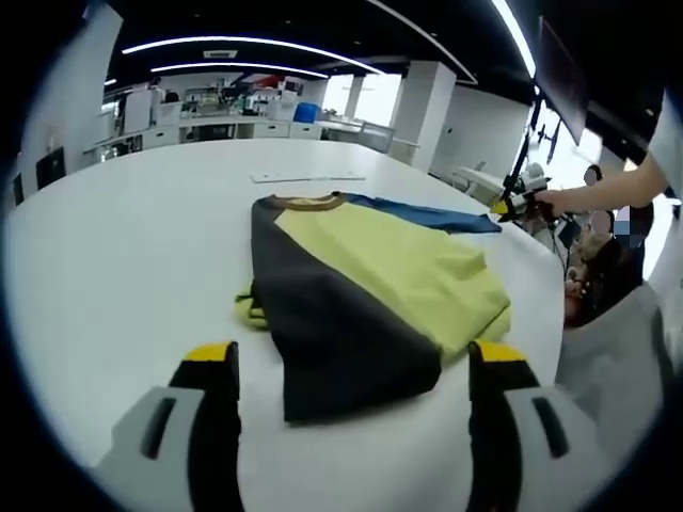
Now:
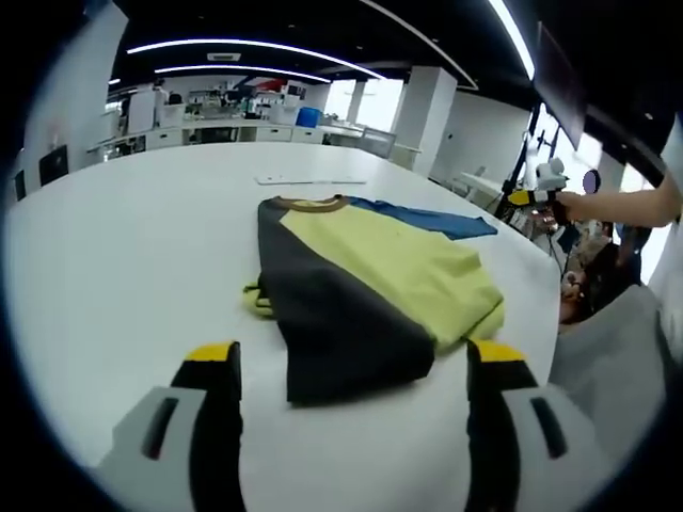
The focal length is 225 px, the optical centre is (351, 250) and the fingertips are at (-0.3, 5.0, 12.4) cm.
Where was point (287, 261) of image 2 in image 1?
[282, 266]
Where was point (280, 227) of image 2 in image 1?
[274, 228]
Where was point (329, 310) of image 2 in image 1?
[326, 321]
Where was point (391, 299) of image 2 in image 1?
[392, 306]
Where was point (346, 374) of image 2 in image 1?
[346, 391]
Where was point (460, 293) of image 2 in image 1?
[465, 298]
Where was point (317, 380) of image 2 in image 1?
[316, 397]
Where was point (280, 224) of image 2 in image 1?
[274, 225]
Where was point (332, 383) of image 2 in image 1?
[331, 400]
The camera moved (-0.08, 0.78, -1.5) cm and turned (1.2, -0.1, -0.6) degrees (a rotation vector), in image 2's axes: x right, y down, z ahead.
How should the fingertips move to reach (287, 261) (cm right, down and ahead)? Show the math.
Same point in image 1: (282, 266)
Lens distortion: small
Corrected for the turn = (282, 266) rotated by (-1.2, 0.1, 0.6) degrees = (282, 270)
Parallax in y = 270 − 261 = 9 px, too small to triangulate
Depth ≈ 21.8 cm
Right of the camera ≈ -6.4 cm
Down from the camera ≈ 1.1 cm
From the fingertips = (right, down, depth) − fingertips = (-6.4, 1.1, 21.8) − (-0.3, 5.0, 12.4) = (-6.1, -3.9, 9.4) cm
Between the fingers? no
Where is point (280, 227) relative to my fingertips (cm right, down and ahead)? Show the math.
Same point in image 1: (274, 228)
Lens distortion: small
Corrected for the turn = (274, 228) rotated by (-1.2, 0.1, 0.6) degrees = (275, 232)
Parallax in x = 275 − 280 = -5 px, too small to triangulate
Depth ≈ 28.5 cm
Right of the camera ≈ -9.4 cm
Down from the camera ≈ -3.1 cm
From the fingertips = (right, down, depth) − fingertips = (-9.4, -3.1, 28.5) − (-0.3, 5.0, 12.4) = (-9.1, -8.1, 16.1) cm
Between the fingers? no
